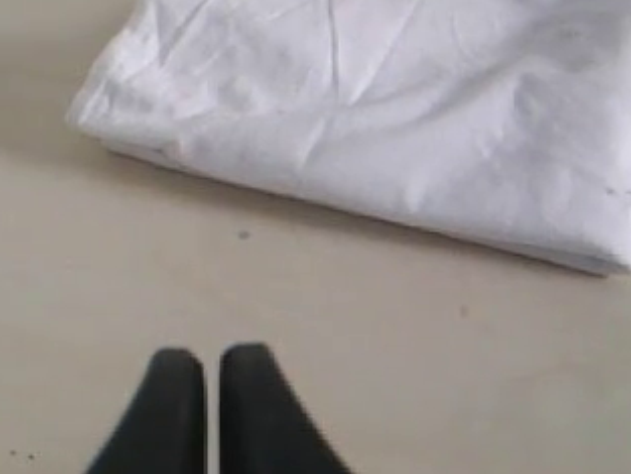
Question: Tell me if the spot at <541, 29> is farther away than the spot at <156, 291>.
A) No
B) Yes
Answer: B

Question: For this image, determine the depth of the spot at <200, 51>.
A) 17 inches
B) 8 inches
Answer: A

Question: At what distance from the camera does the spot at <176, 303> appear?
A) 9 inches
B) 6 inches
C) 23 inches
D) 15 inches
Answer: D

